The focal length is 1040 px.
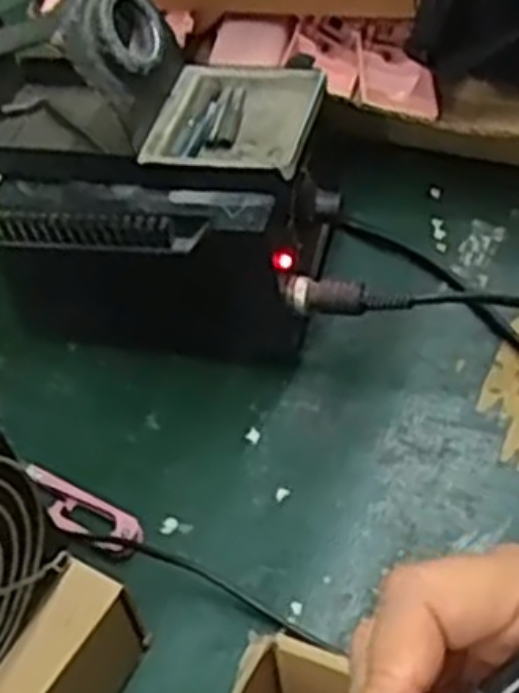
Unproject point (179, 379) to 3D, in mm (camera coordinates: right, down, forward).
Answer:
(-40, 17, 518)

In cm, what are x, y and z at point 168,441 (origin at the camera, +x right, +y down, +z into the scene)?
(-4.3, 4.5, 49.4)

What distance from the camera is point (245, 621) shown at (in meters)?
0.429

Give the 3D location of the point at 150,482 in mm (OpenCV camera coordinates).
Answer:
(-50, 63, 479)

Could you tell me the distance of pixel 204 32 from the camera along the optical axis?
26.35 inches

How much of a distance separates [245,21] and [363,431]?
0.969ft

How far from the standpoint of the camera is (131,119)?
458 millimetres

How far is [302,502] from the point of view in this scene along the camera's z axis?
0.466 meters

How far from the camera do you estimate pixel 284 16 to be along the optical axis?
0.638m

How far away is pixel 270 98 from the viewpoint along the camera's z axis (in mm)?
491

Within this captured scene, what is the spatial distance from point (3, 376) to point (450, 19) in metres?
0.306

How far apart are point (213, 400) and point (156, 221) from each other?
95mm

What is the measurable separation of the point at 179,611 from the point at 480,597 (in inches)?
8.66

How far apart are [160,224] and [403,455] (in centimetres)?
15.1

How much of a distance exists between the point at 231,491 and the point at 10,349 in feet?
0.488

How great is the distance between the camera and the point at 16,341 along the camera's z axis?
543 millimetres

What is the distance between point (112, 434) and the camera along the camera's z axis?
0.499 metres

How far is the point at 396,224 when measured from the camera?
0.567 m
